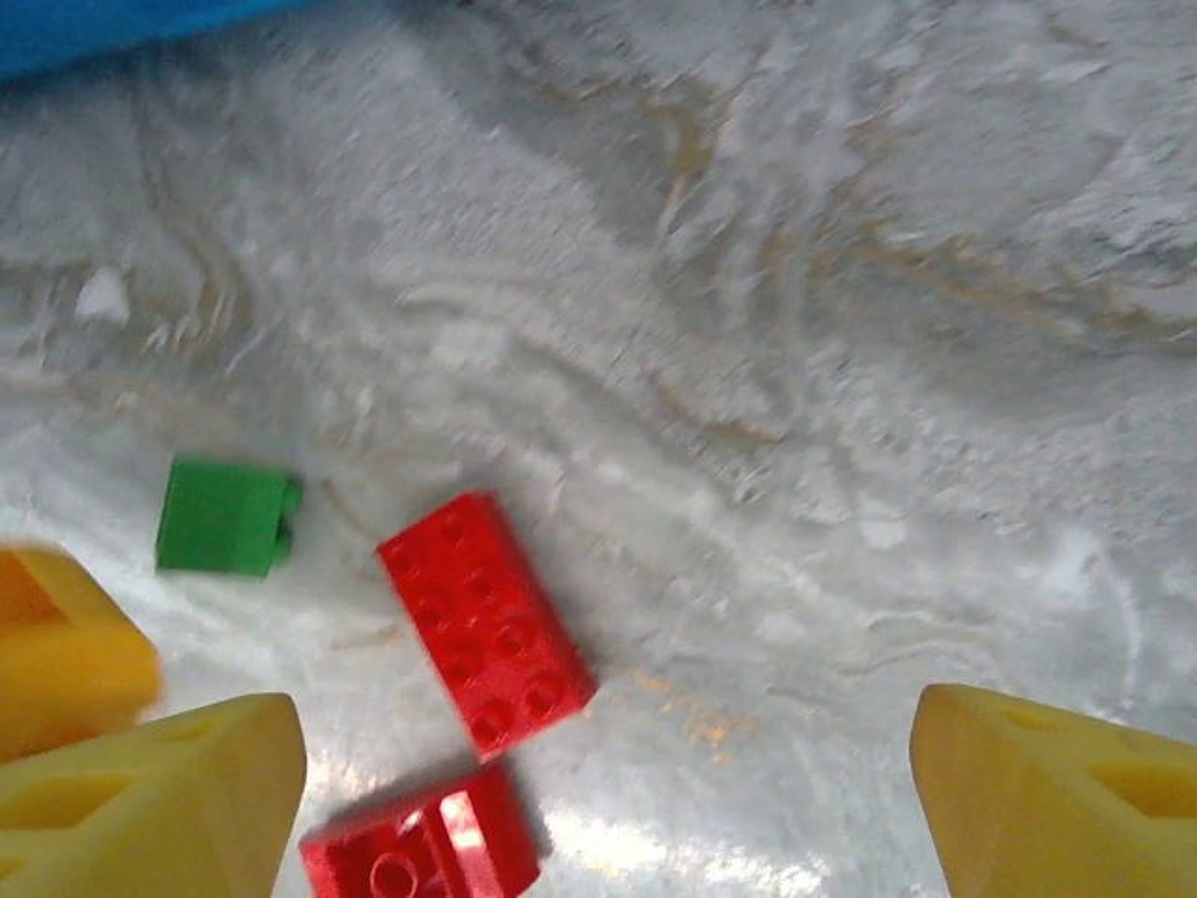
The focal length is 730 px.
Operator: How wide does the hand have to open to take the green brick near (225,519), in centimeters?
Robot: 3.4 cm.
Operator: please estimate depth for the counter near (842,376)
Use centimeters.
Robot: 19.4 cm.
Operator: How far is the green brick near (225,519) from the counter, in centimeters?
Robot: 17.4 cm.
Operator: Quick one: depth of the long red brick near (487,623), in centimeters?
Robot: 18.9 cm.
